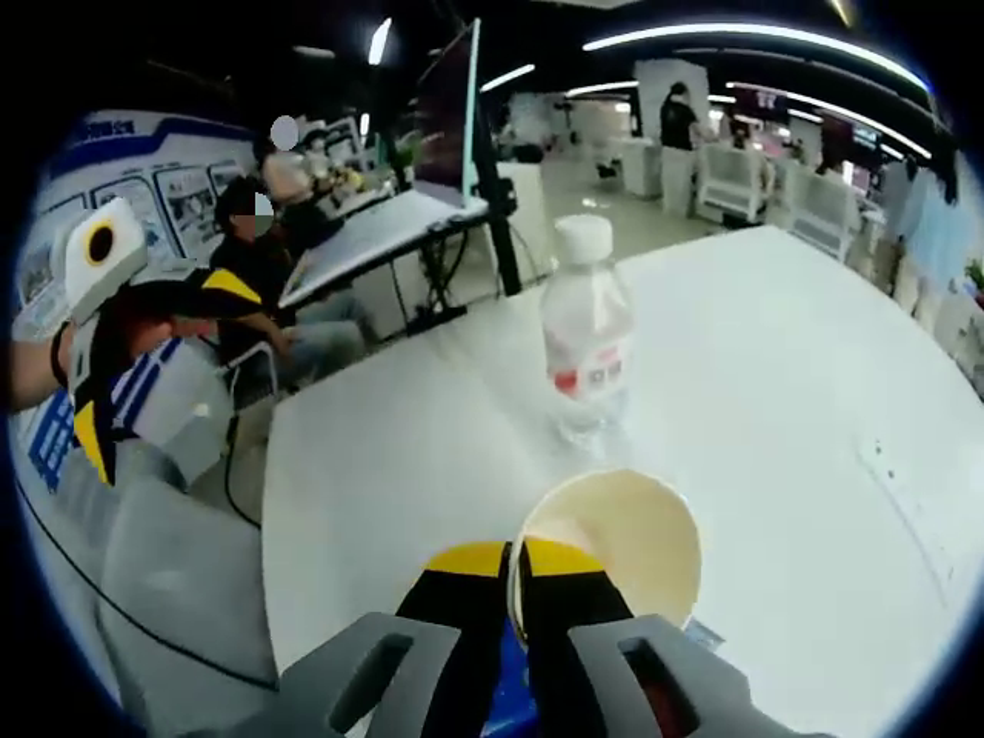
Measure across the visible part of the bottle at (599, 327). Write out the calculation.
True size ≈ 5.4 cm
Edge pixels: (545, 334), (632, 324)
Size in the image = √((632 − 545)² + (334 − 324)²) = 88 px
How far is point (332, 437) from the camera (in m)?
0.32
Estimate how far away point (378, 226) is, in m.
0.38
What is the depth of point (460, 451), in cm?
28.3
